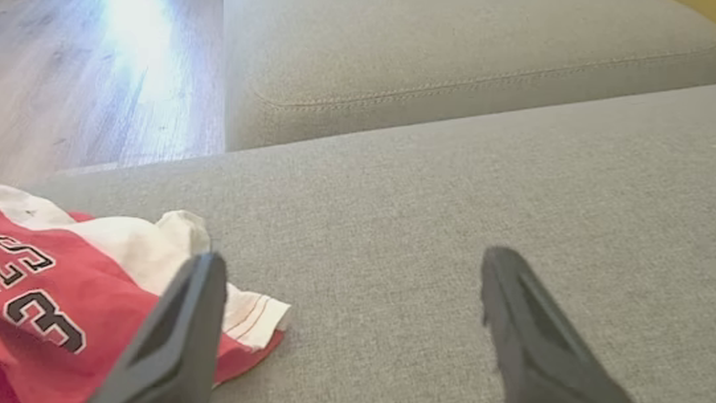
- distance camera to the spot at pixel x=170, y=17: 224.5 centimeters
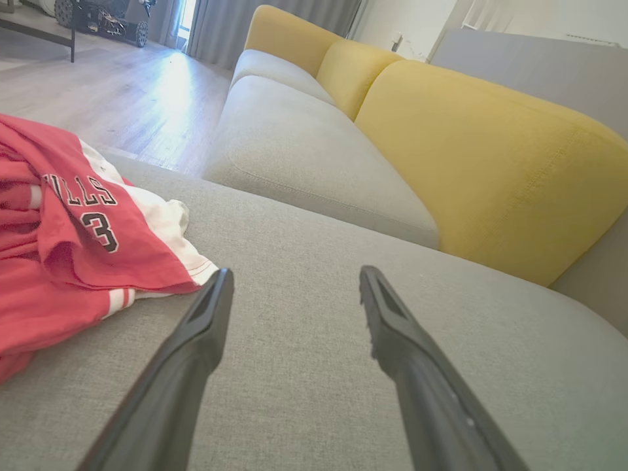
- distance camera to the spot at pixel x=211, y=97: 226.5 centimeters
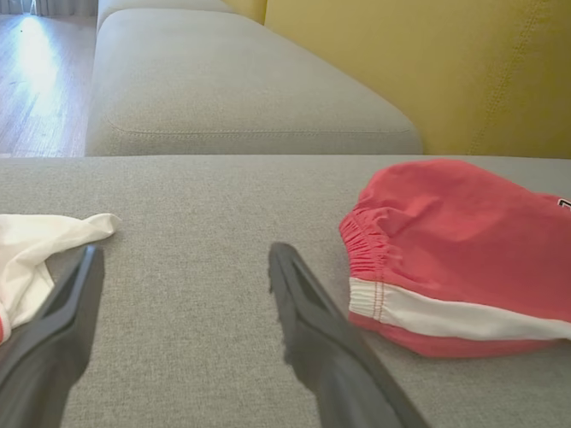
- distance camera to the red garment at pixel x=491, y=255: 30.5 centimeters
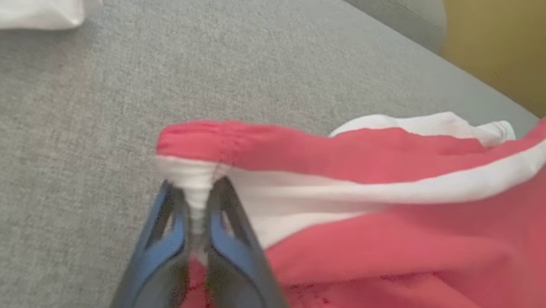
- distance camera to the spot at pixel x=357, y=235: 13.5 centimeters
